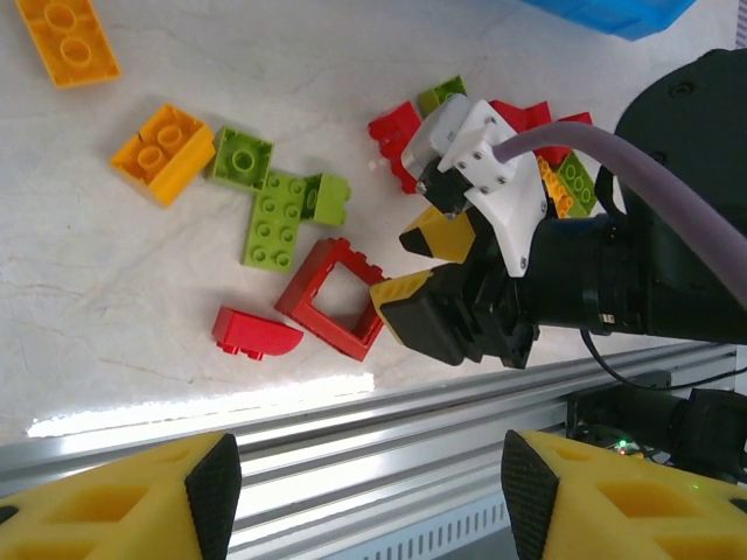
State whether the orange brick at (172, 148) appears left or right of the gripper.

Left.

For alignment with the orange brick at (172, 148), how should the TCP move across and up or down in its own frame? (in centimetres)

10.5 cm to the left / 2.9 cm up.

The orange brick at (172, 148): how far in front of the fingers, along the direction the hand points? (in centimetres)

18.3 cm.

